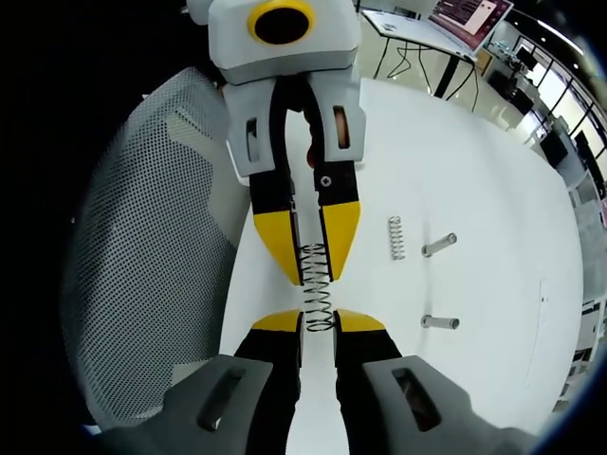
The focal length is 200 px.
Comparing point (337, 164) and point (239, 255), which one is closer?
point (337, 164)

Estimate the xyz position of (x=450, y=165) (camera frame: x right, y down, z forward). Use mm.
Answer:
(239, -101, 277)

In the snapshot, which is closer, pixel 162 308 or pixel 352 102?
pixel 352 102

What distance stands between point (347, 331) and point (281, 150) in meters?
0.103

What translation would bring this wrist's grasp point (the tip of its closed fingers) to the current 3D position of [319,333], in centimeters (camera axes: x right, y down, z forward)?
(0.4, 5.4, 6.5)

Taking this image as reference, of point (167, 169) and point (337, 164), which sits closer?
point (337, 164)

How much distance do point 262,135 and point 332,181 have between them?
4.6 centimetres

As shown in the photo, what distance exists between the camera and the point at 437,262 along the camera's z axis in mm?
217

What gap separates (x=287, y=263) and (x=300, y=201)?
0.144 m

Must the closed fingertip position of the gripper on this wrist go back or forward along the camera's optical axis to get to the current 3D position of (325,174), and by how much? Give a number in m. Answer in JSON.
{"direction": "back", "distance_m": 0.020}

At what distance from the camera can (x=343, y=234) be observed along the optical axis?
10.9 centimetres

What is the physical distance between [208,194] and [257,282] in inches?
4.69

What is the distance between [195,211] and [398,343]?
27.5 centimetres

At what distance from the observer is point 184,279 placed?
188 millimetres

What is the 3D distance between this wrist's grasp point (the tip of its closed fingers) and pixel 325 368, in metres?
0.106

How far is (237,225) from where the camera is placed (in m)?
0.264

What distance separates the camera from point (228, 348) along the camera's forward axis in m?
0.181

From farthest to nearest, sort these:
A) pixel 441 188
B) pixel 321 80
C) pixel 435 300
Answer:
pixel 441 188 → pixel 435 300 → pixel 321 80

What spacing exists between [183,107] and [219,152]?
0.260ft

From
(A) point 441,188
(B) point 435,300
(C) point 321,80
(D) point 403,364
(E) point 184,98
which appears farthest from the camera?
(A) point 441,188

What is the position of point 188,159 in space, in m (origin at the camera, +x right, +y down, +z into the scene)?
(-0.137, -0.071, 0.185)

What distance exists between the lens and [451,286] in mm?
204

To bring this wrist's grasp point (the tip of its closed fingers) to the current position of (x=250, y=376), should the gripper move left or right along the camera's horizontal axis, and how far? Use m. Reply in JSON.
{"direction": "left", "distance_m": 0.023}

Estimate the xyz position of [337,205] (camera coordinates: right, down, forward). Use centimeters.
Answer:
(1.4, -1.0, 10.7)

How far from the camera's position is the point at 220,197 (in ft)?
0.773

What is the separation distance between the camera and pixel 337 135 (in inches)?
4.02

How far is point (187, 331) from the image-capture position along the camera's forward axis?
6.96 inches
